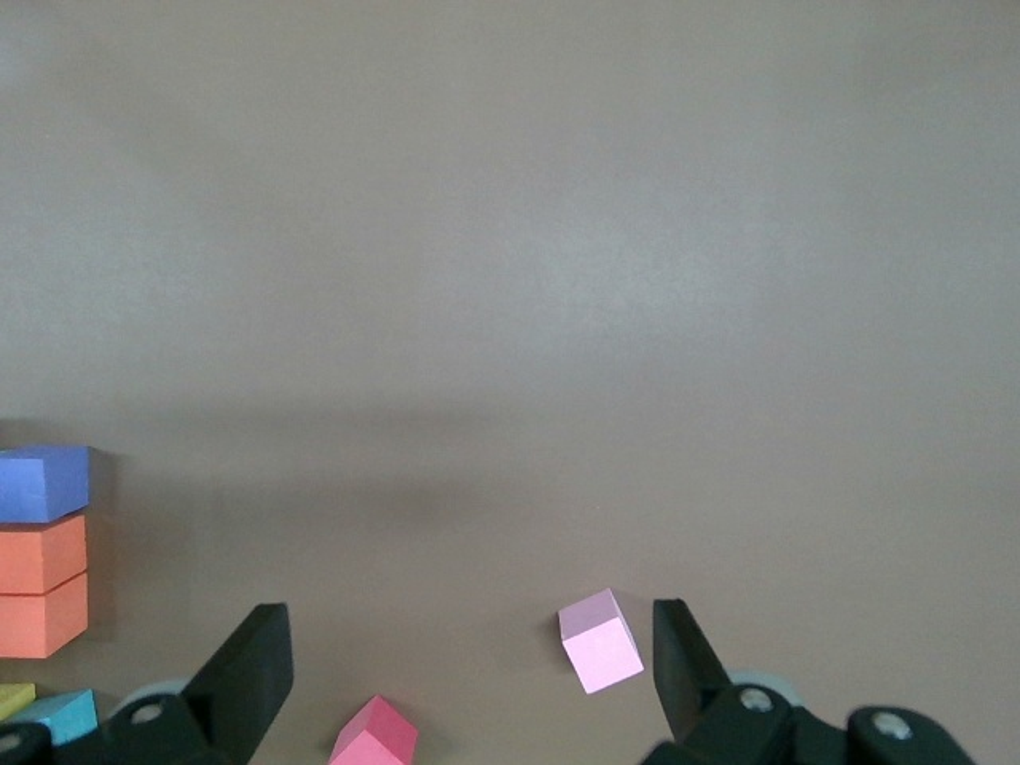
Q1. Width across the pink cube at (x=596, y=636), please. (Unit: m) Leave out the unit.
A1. 0.061

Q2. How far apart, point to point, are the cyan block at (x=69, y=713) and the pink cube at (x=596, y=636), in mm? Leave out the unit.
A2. 542

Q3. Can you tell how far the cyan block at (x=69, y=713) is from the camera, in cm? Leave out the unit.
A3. 62.4

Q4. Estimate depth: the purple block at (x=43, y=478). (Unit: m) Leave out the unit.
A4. 0.569

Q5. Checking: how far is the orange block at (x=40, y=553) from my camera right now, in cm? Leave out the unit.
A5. 57.4

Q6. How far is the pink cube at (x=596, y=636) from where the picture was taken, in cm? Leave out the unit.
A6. 58.5

